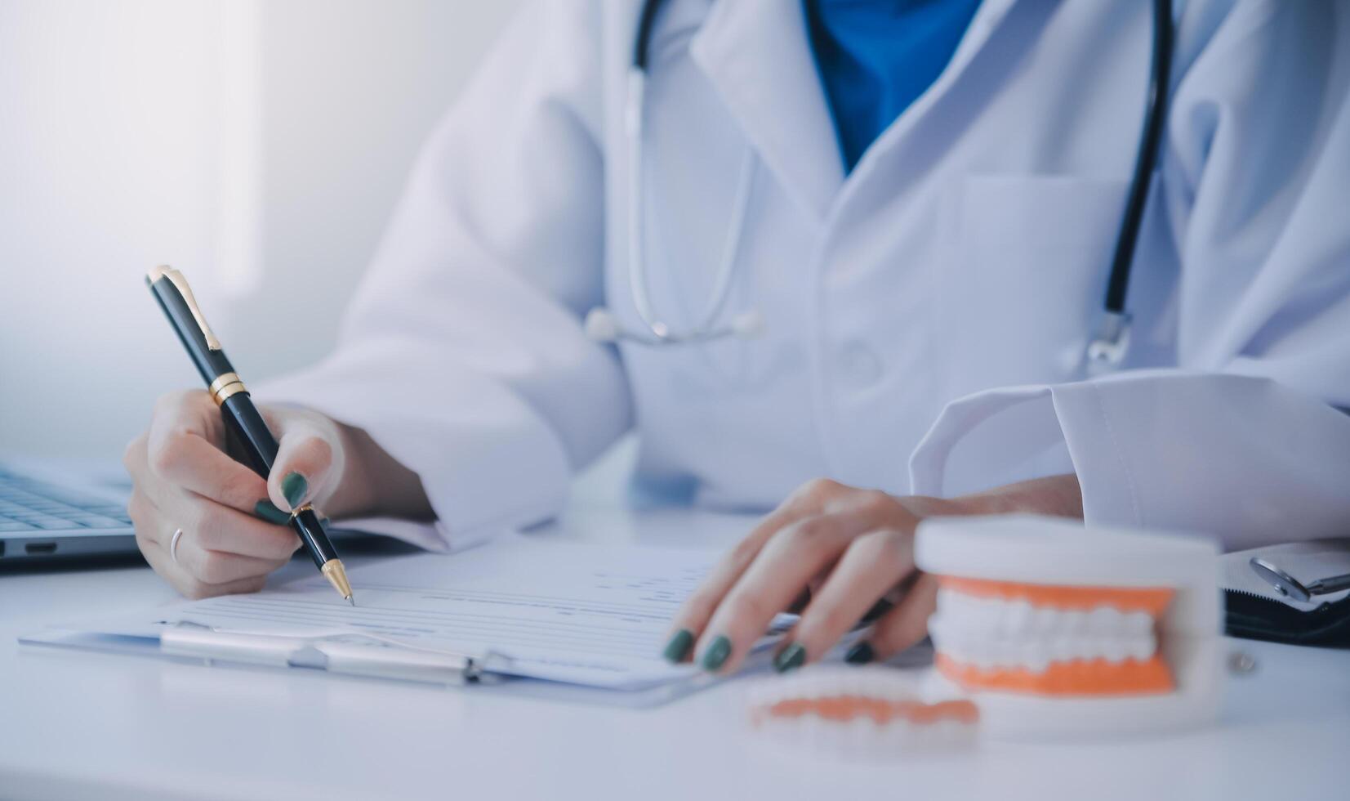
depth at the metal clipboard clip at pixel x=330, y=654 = 51.4 cm
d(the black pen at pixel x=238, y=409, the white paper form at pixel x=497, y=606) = 14.2 cm
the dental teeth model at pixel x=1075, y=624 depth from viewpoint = 45.2 cm
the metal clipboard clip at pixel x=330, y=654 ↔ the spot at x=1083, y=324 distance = 42.5 cm
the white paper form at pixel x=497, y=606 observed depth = 58.1 cm
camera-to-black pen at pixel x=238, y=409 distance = 64.8 cm
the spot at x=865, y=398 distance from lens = 83.8 cm
